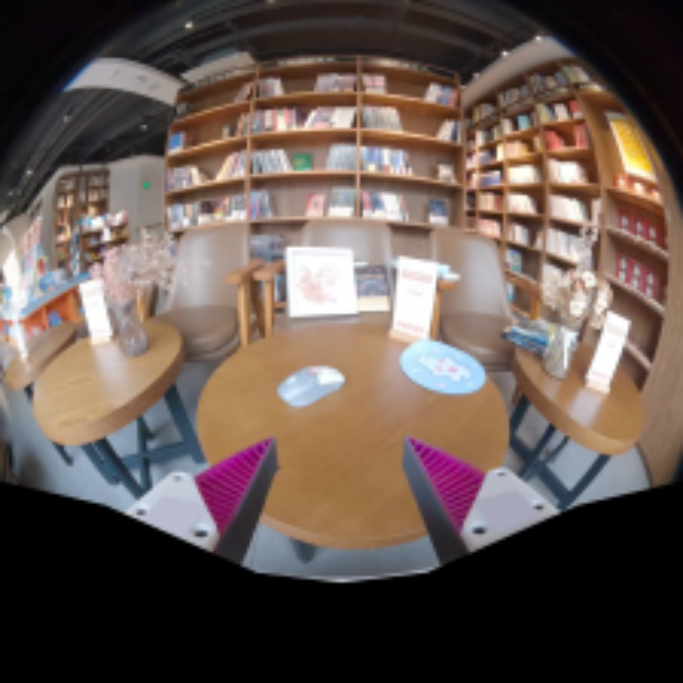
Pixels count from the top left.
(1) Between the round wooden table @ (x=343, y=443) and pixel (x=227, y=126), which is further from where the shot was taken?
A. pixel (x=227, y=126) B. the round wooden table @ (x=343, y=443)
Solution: A
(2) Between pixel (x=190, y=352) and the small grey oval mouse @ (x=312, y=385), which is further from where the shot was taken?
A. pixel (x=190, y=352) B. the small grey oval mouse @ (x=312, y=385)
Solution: A
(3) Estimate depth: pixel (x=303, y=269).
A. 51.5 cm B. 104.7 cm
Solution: B
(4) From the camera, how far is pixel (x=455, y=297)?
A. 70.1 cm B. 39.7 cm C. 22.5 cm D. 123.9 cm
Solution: D
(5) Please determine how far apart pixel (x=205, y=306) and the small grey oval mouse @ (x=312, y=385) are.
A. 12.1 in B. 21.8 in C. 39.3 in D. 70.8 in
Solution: C
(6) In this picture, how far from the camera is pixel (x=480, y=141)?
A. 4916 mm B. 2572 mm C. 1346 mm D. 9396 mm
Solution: B
